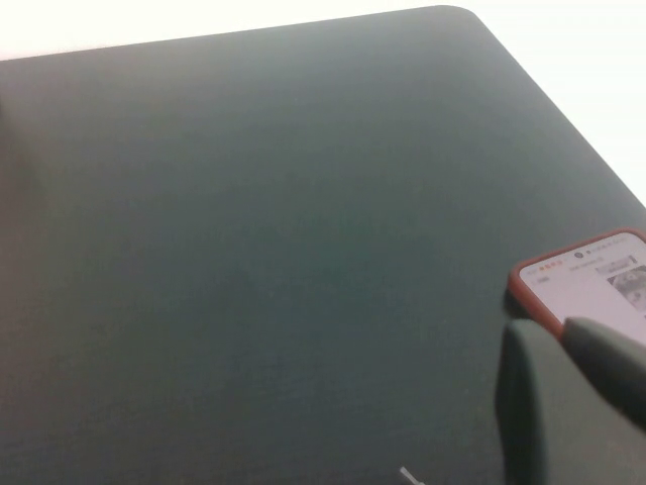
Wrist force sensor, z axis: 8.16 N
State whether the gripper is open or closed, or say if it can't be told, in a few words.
Unclear from this view
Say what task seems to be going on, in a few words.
Possibly reaching for a phone
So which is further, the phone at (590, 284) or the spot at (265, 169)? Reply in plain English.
Of the phone at (590, 284) and the spot at (265, 169), the one sitting further away is the spot at (265, 169).
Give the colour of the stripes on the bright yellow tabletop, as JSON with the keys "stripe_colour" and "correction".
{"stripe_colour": null, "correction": "The tabletop is plain dark grey, not bright yellow, and has no stripes."}
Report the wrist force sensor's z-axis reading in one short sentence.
The wrist force sensor reads 8.16 N on the z axis.
